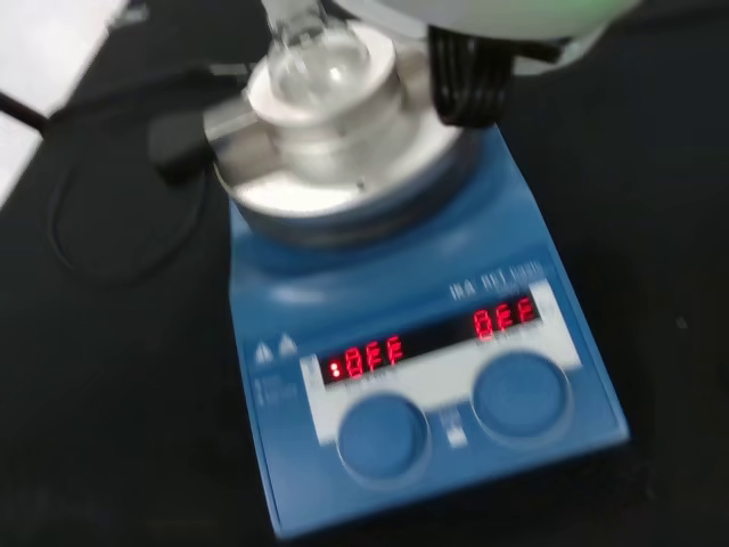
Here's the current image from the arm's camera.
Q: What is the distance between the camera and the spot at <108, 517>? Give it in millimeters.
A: around 365 millimeters
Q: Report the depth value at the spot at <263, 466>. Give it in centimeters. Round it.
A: around 32 centimeters
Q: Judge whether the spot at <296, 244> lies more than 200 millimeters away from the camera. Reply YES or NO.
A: YES
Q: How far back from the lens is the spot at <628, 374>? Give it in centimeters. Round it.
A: around 33 centimeters
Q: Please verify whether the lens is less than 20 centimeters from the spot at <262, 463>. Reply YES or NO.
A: NO
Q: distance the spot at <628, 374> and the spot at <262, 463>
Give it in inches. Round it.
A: around 7 inches
